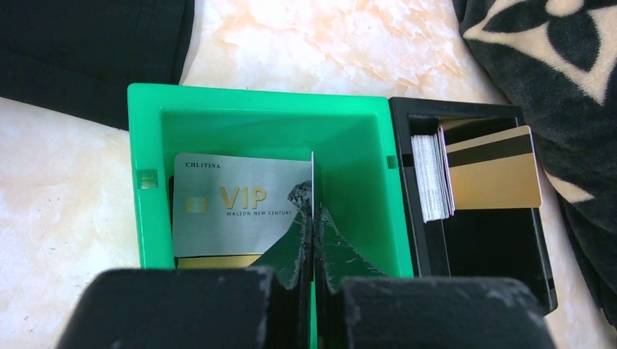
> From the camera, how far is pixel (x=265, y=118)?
About 14.2 centimeters.
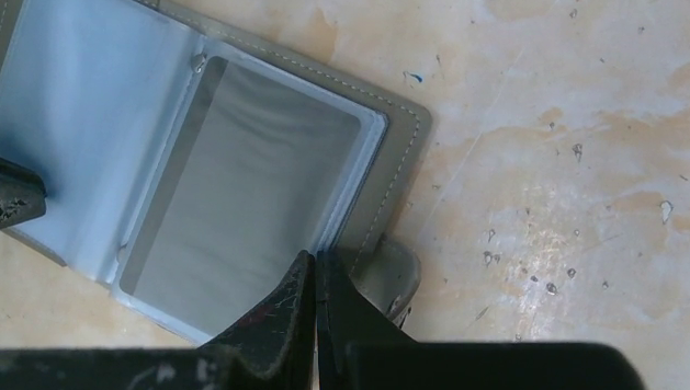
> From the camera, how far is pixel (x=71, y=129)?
About 16.7 centimeters.
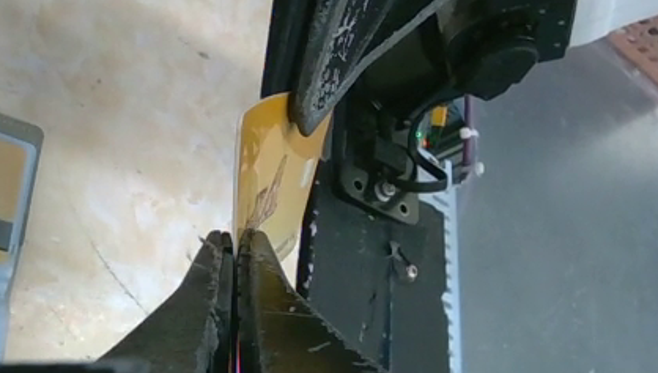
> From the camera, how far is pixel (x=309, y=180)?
About 18.1 centimeters.
